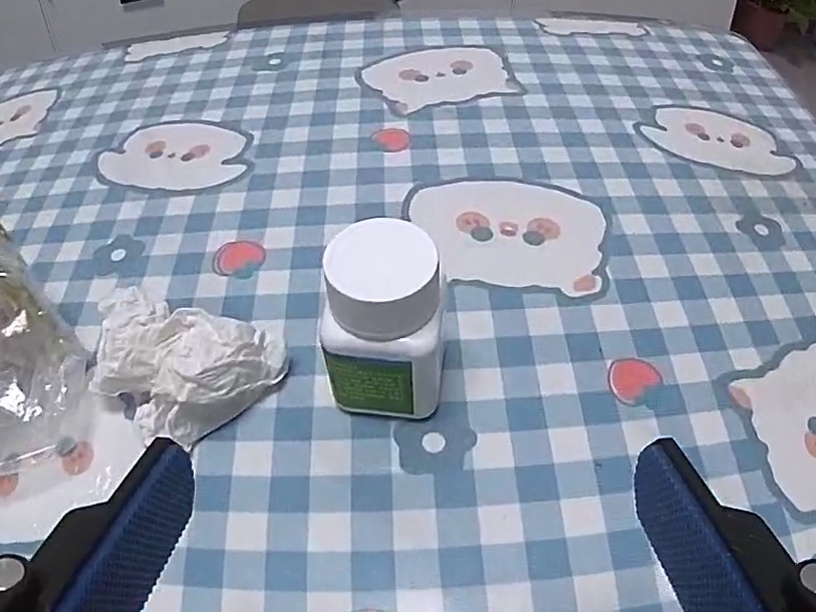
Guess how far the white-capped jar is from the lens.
192 mm

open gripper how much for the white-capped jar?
40 mm

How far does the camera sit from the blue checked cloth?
206 mm

